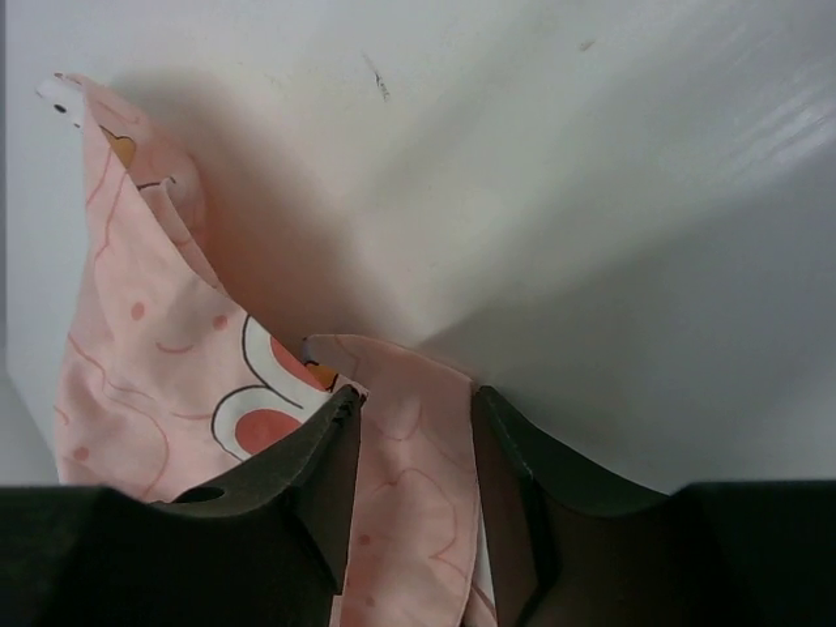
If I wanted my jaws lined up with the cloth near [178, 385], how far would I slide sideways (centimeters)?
6.3 centimeters to the left
